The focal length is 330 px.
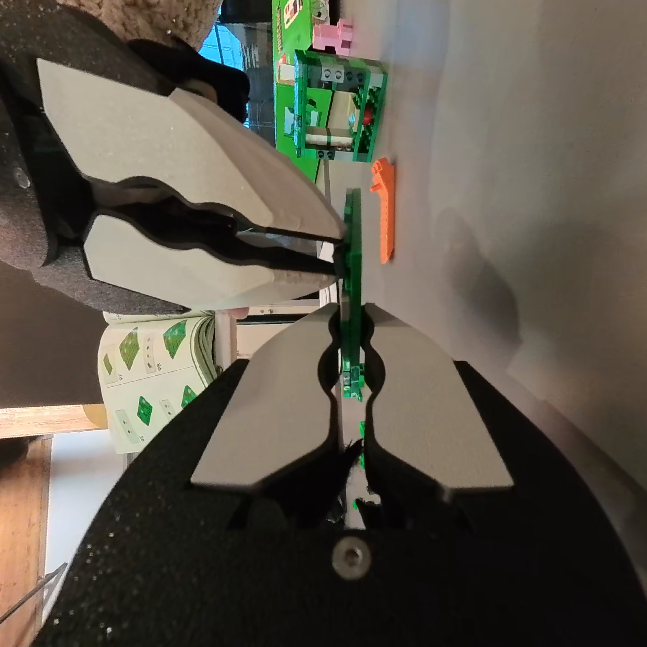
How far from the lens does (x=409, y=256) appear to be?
0.209 m

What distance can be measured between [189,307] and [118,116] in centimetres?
5.8

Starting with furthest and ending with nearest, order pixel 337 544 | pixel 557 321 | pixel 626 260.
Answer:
pixel 557 321 → pixel 626 260 → pixel 337 544

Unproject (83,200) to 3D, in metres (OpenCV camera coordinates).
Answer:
(-0.087, -0.045, 0.129)

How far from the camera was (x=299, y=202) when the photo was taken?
9.4cm

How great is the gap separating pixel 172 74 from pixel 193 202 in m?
0.051

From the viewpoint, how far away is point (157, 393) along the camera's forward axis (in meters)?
0.459

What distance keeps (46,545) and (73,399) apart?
13.617 feet

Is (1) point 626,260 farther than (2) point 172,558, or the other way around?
(1) point 626,260

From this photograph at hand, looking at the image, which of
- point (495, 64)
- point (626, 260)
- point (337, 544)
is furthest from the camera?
point (495, 64)

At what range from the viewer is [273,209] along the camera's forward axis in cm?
9.3

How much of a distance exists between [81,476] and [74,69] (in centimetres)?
439.3

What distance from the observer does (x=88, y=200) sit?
130 millimetres

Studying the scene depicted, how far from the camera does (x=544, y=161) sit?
0.327ft

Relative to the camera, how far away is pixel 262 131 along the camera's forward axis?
4154mm

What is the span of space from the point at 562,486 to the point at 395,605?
0.041 meters

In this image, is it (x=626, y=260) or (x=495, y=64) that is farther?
(x=495, y=64)

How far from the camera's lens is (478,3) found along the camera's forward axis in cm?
13.2

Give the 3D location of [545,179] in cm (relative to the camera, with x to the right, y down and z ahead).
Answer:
(7.1, -4.5, 9.9)

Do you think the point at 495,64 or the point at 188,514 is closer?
the point at 188,514

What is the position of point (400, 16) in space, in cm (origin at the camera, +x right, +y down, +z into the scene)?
(5.2, -19.9, 21.4)

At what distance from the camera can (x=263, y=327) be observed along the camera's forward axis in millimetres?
3997
